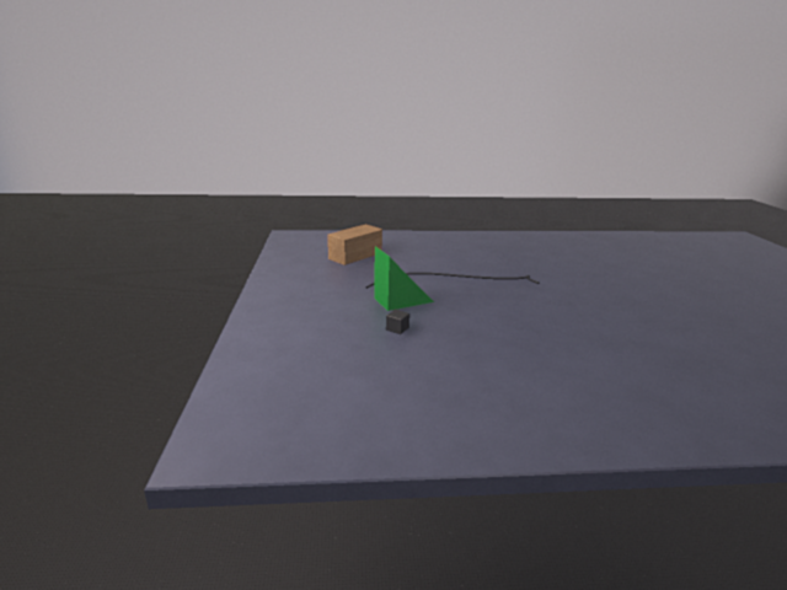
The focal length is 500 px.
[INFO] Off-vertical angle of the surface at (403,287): 0 degrees
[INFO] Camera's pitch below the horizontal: 24 degrees
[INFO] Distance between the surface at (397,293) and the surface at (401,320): 0.099 meters
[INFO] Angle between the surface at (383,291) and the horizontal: 90 degrees
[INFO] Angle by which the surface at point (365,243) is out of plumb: 0 degrees
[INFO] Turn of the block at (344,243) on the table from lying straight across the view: 47 degrees
